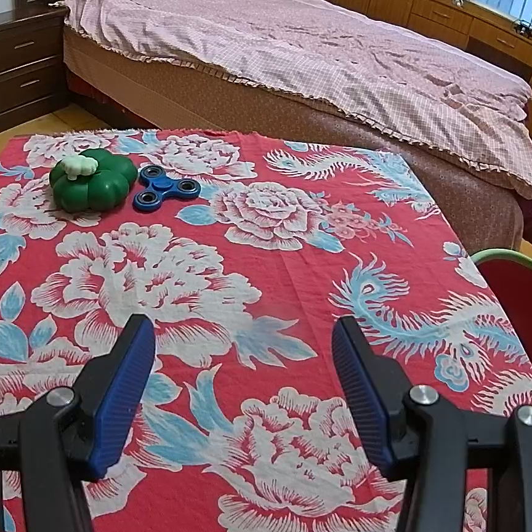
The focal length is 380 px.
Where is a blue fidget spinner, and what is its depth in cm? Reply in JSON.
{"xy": [165, 188], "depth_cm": 38.4}
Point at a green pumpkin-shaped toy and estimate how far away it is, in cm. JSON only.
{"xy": [92, 180], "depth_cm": 35.0}
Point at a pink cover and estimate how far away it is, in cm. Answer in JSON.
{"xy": [284, 52], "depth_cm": 104.3}
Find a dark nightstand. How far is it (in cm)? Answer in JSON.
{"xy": [18, 63], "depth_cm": 135.0}
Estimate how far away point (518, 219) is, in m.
0.724
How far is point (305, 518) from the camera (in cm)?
17.7
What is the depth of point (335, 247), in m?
0.366
